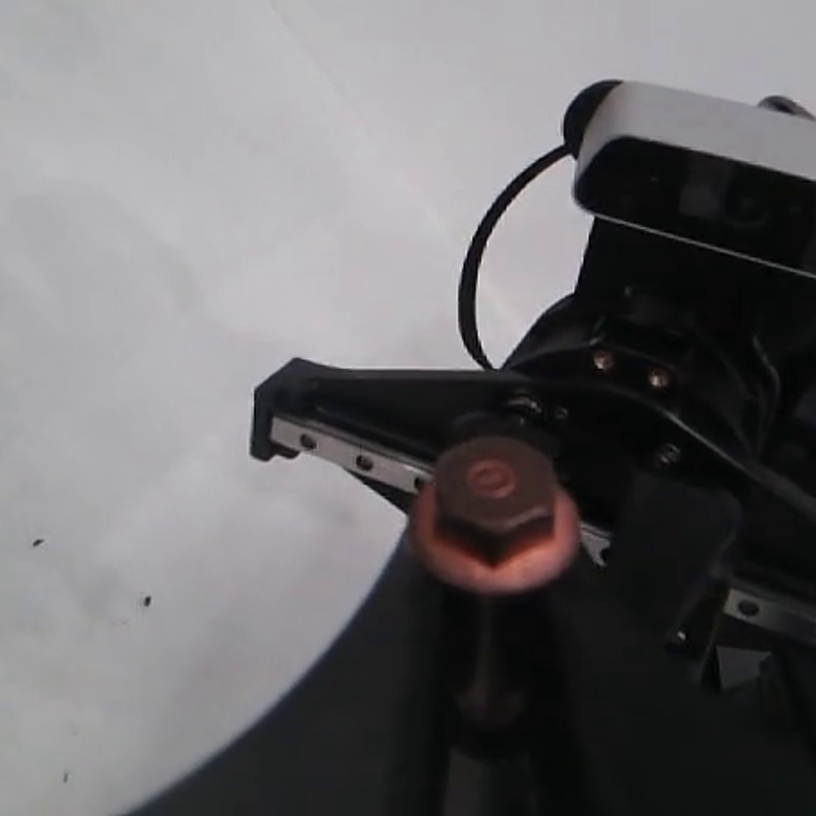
### What's the depth of the bolt at (496, 485) in this frame in cm? No need to be exact. Number only.
9

### Can the hand, opened 3cm, get around the bolt at (496, 485)? (Y/N)
Y

